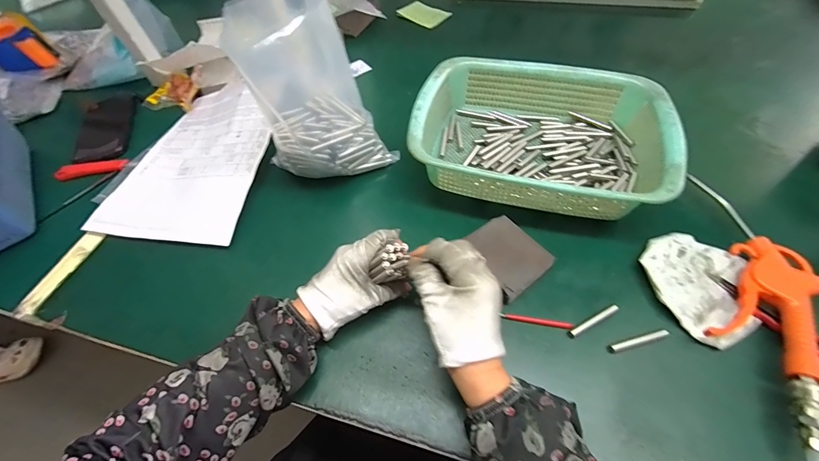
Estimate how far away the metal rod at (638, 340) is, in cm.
33.8
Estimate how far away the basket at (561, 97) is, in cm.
45.4
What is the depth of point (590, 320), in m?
0.346
